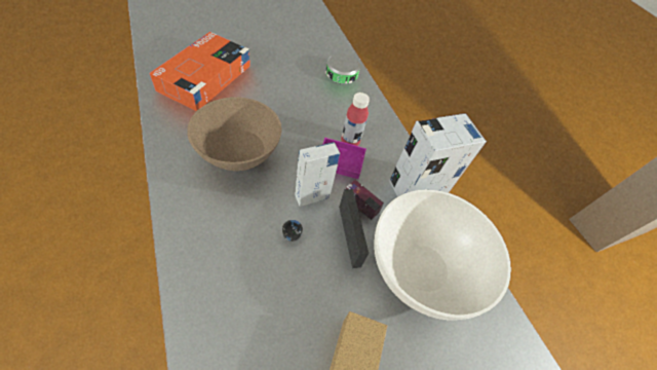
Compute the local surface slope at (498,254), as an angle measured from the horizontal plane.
approximately 80°
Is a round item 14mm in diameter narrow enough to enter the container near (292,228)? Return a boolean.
true
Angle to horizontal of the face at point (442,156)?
approximately 90°
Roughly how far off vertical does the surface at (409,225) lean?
approximately 48°
